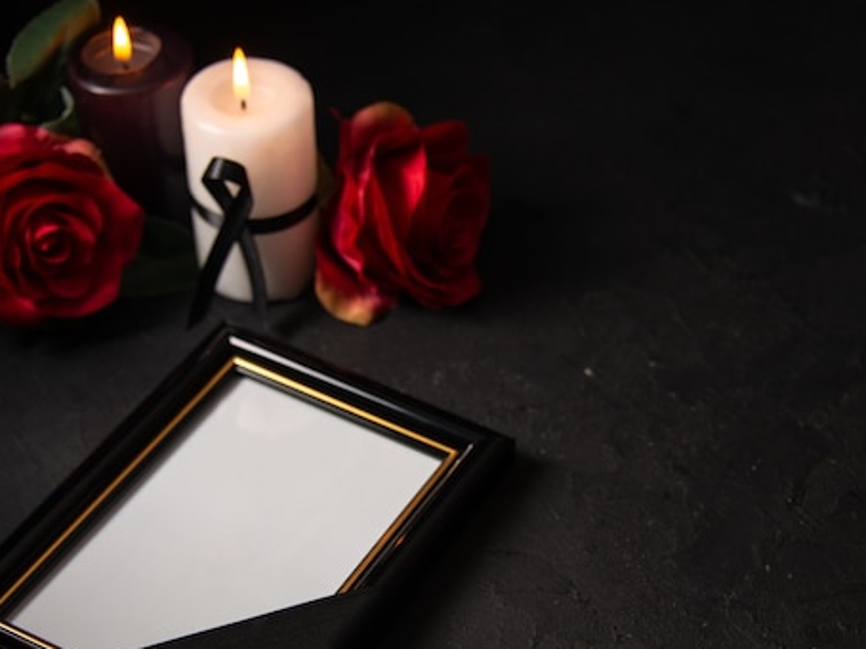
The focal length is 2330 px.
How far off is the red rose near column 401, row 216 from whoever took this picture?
962 millimetres
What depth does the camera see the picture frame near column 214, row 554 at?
886 millimetres
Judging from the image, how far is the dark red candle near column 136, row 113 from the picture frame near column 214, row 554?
203 millimetres
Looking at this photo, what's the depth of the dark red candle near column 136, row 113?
975 millimetres
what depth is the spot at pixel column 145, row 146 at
989 millimetres
